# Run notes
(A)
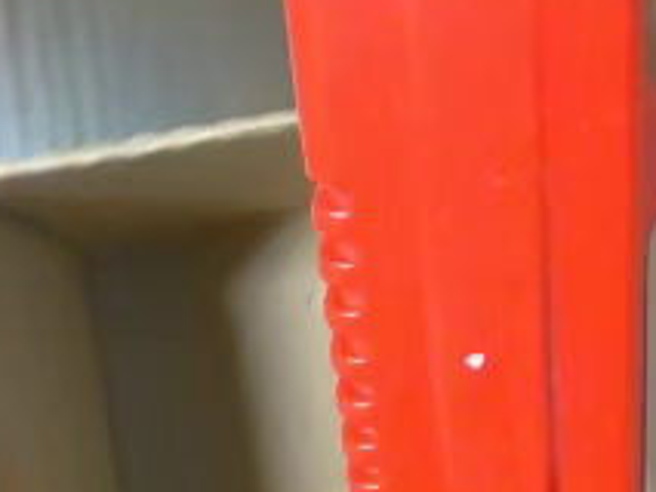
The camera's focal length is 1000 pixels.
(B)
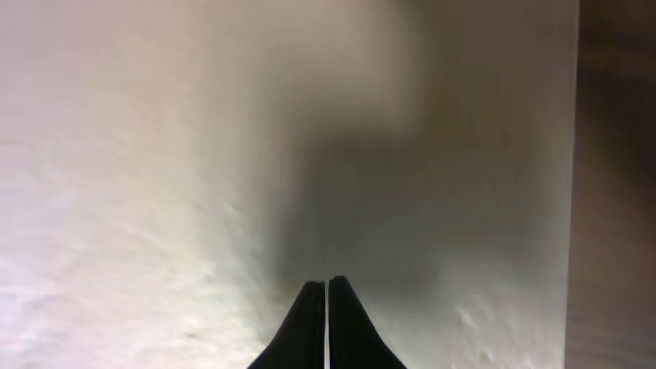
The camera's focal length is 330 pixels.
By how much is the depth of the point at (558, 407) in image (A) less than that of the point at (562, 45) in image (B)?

5.7 cm

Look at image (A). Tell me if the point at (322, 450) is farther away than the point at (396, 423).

yep

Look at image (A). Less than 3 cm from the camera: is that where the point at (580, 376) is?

nope

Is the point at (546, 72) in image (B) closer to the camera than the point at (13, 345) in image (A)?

yep

